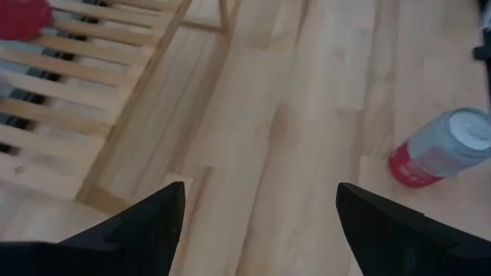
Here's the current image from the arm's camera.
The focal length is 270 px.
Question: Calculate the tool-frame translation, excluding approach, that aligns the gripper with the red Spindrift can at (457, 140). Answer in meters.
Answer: 0.221 to the right, 0.030 down

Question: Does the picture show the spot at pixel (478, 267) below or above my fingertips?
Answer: below

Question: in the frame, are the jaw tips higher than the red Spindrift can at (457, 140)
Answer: no

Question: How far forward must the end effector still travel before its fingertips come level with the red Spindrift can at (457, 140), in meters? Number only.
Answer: 0.173

